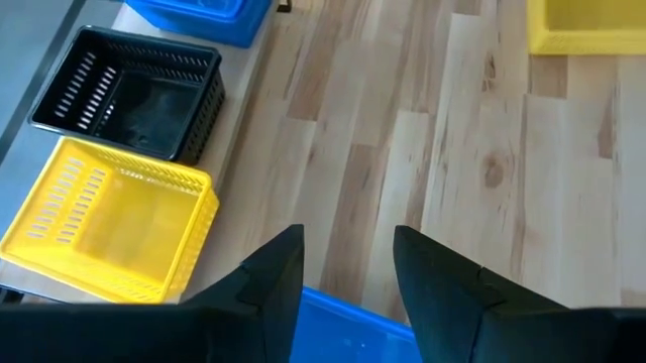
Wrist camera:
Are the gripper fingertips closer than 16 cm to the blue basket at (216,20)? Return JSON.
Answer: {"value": false}
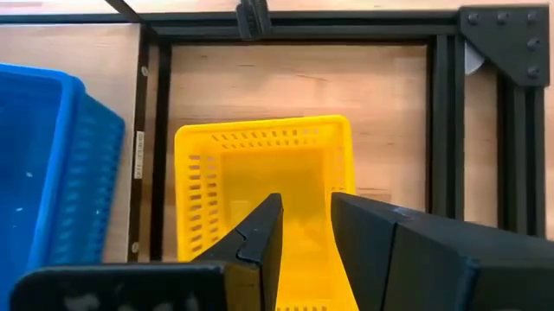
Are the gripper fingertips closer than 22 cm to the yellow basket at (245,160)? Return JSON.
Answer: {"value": true}
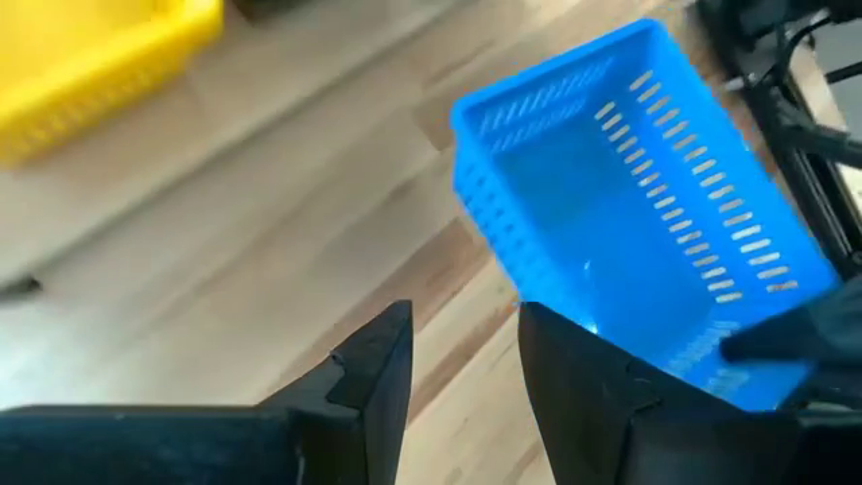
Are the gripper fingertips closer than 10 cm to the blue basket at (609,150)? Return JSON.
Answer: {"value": false}
